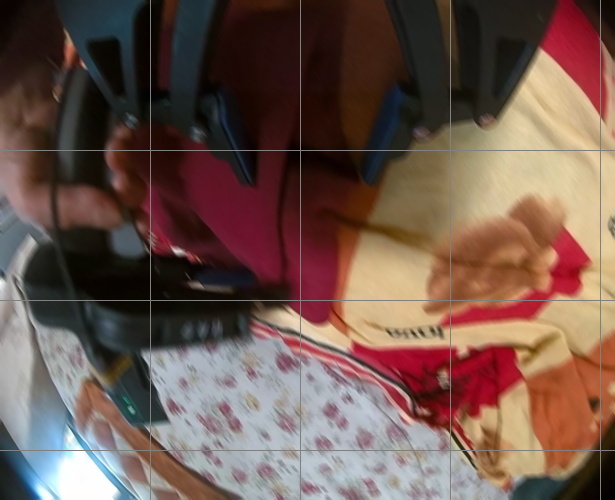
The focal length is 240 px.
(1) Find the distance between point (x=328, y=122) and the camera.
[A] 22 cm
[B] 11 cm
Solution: B
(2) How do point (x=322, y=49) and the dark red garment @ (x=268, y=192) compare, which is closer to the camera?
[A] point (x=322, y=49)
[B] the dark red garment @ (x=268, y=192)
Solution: A
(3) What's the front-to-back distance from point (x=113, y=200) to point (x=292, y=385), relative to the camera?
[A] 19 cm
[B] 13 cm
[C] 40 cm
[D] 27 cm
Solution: A
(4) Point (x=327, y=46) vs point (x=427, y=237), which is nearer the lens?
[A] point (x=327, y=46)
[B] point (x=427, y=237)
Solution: A
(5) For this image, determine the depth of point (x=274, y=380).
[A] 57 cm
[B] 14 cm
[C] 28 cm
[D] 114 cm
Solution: C
